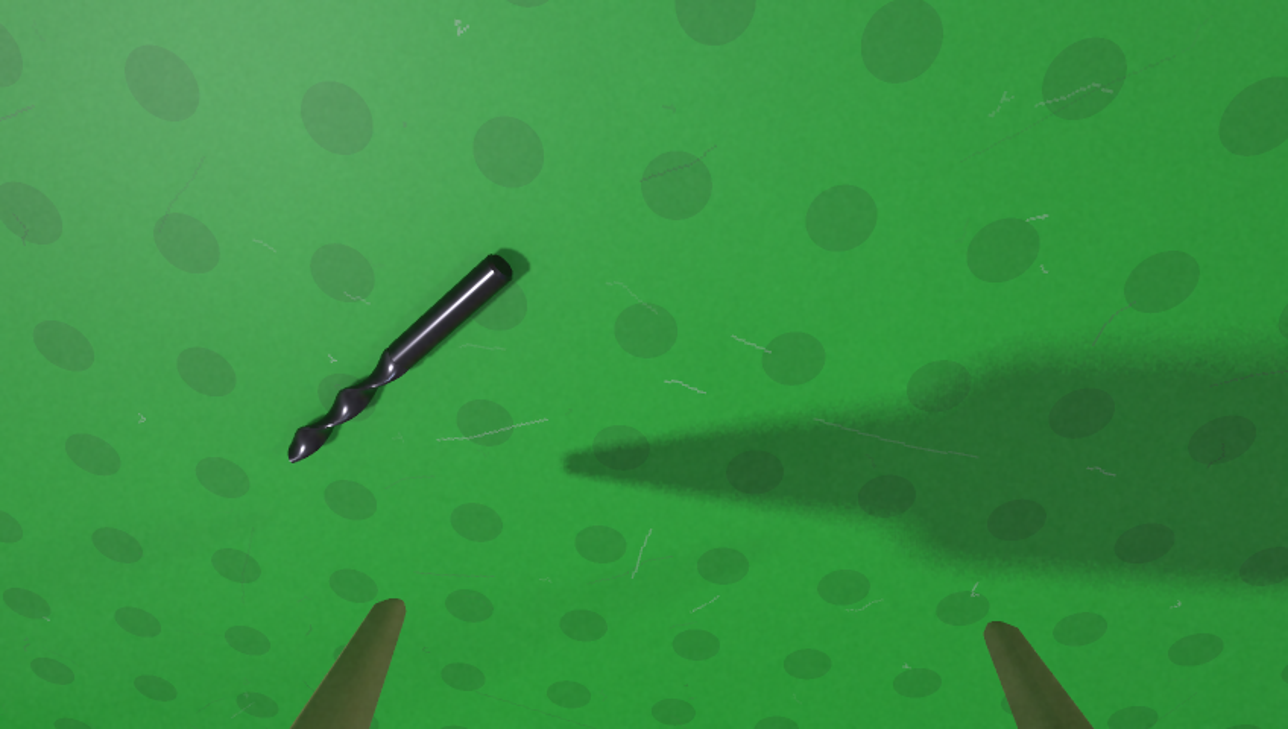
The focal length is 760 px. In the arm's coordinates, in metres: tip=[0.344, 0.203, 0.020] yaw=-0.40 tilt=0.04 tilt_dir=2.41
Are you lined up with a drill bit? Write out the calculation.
Drill bit: at (407, 350)
Where the gripper would land: (695, 479)
Error right in the image ≈ -0.056 m
Error up in the image ≈ 0.033 m
Image right, in the arm's axes = (cos(yaw), sin(yaw)) = (cos(-0.40), sin(-0.40)) = (0.921, -0.389)
Image up, in the arm's axes = (-sin(yaw), cos(yaw)) = (0.389, 0.921)
Move = error right × image right + error up × image up = -0.056 × (0.921, -0.389) + 0.033 × (0.389, 0.921) = (-0.039, 0.052) m
Target = tip + move = (0.344, 0.203) + (-0.039, 0.052) = (0.305, 0.255) m
Distance to move = √((-0.039)² + 0.052²) = 0.065 m
Lined up (within 0.02 m)? 0.065 ≥ 0.02, so no
